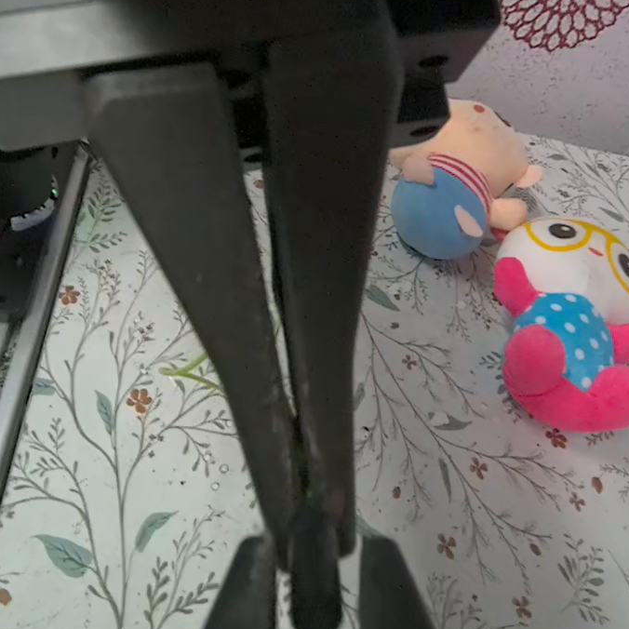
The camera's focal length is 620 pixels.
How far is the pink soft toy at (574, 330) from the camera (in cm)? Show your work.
Actual span ≈ 17.1 cm
Opposite edges: (561, 217), (586, 432)
Apparent span = sqrt((586 - 561)^2 + (432 - 217)^2) = 216 px
Depth = focal length * actual span / apparent span = 620 * 17.1 / 216 = 49.1 cm
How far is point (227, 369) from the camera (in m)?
0.105
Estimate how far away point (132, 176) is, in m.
0.093
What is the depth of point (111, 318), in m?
0.445
